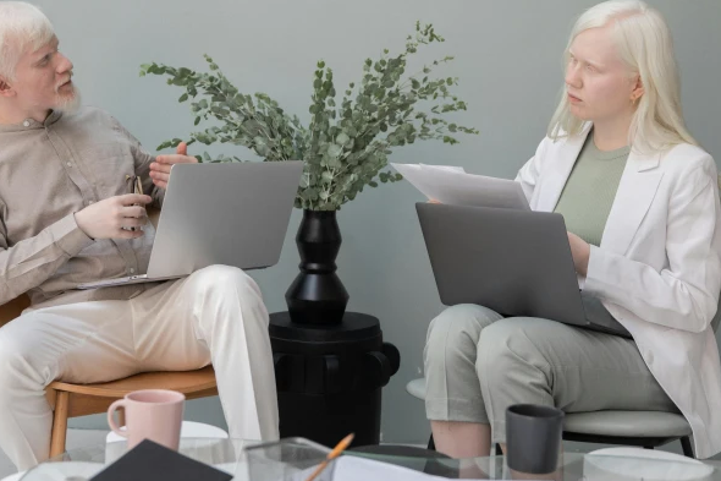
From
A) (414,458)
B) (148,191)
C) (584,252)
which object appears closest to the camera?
(414,458)

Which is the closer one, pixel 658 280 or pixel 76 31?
pixel 658 280

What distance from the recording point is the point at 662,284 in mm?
2158

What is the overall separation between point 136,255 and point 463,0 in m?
1.24

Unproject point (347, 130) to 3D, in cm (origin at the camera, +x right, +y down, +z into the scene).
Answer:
(-3, -27, 252)

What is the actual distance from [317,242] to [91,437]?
110cm

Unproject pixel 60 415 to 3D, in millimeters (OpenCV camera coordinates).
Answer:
(-642, 374, 2192)

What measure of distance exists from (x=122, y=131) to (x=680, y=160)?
1414 millimetres

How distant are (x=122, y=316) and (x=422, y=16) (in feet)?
4.24

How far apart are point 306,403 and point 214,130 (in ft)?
2.39

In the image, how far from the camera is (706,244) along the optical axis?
7.20 ft

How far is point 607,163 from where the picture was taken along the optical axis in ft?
7.90

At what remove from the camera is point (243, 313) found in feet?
7.36

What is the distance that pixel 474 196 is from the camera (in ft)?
7.22

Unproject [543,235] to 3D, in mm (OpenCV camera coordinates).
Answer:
(361, -10, 2020)

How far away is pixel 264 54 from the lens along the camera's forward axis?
3100 mm

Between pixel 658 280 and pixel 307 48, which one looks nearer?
pixel 658 280

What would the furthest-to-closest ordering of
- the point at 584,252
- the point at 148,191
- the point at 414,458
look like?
the point at 148,191 → the point at 584,252 → the point at 414,458

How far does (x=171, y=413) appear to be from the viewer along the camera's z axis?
1469mm

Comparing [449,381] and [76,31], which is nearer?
[449,381]

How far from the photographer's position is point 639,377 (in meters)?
2.17

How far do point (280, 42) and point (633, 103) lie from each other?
117 cm

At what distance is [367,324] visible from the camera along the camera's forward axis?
2.66 meters
